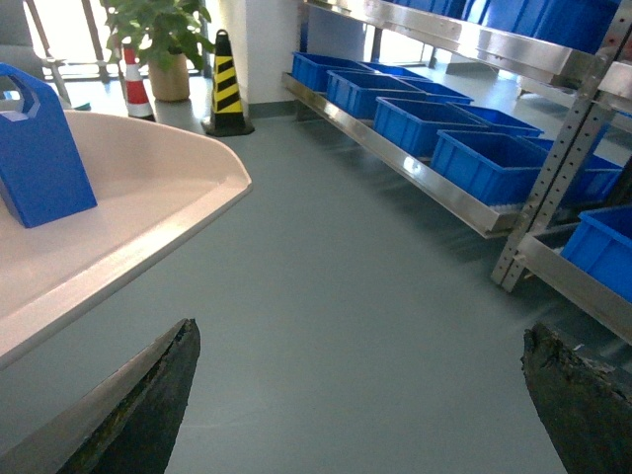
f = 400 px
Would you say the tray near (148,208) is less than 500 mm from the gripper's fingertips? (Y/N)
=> Y.
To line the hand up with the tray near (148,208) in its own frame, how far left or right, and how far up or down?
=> 132 mm to the left / 45 mm down.
